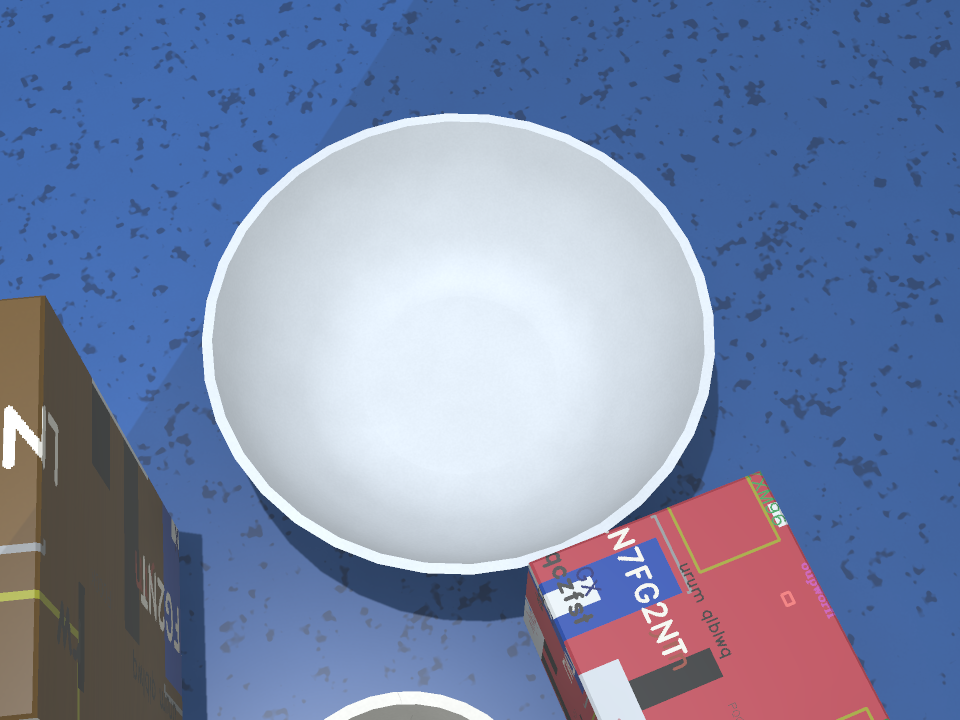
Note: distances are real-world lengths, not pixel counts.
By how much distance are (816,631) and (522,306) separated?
0.152 m

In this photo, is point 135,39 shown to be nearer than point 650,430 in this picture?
No

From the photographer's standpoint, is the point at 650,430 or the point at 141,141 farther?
the point at 141,141

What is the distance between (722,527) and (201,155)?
0.231 m

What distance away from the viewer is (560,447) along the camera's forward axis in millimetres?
471

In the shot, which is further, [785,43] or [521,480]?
[785,43]

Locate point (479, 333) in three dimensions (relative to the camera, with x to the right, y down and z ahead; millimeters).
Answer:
(0, -9, 489)

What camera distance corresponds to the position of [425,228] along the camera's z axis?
49.4 cm

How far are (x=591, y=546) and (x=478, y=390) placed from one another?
93 millimetres

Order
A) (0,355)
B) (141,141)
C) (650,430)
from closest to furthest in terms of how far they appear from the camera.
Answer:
(0,355), (650,430), (141,141)

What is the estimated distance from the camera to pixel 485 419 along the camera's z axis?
476 millimetres

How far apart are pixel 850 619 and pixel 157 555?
0.205m

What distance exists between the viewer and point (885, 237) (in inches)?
20.02

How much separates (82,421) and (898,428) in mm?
260

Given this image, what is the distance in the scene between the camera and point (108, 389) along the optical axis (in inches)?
19.09

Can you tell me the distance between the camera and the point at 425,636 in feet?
1.479

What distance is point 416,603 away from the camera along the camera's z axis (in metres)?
0.455

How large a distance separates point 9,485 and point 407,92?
0.268 m

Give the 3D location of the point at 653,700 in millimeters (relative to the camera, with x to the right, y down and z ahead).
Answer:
(44, 87, 385)

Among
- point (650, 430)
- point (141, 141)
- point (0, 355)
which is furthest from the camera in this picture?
point (141, 141)

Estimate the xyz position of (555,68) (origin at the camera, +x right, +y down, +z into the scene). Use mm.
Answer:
(27, -104, 538)

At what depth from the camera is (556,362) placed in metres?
0.484

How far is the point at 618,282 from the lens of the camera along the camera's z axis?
0.480m
